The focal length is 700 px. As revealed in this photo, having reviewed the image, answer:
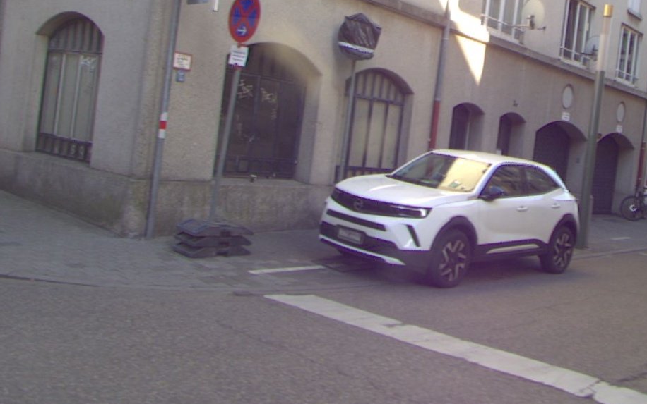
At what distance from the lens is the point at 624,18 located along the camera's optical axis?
1760cm

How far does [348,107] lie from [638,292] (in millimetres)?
5223

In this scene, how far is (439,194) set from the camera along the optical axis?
8186 mm

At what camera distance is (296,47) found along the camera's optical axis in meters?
10.0

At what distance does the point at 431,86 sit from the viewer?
40.3 feet

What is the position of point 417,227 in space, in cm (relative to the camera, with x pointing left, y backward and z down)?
(-104, -767, 27)

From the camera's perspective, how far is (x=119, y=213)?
29.1 ft

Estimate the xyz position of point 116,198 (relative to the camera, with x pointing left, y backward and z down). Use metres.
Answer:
(2.41, -8.96, -0.06)

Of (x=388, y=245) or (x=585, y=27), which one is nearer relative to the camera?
(x=388, y=245)

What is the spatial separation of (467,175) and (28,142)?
20.2 feet

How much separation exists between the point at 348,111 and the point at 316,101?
2.74 feet

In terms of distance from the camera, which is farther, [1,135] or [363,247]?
[1,135]

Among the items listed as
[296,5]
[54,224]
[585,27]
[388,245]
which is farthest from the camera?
[585,27]

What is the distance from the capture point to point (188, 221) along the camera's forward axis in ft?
30.3

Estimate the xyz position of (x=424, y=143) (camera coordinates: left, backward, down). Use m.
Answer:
(-1.80, -12.33, -1.00)

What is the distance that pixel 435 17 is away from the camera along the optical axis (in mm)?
11871

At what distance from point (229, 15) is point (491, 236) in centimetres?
429

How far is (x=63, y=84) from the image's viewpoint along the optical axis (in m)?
10.4

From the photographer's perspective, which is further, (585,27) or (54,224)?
(585,27)

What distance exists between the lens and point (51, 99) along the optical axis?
10.6 m

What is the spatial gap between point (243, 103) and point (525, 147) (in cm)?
737

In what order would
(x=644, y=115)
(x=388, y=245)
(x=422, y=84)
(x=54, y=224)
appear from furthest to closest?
(x=644, y=115), (x=422, y=84), (x=54, y=224), (x=388, y=245)

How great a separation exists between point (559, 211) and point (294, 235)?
3749 mm
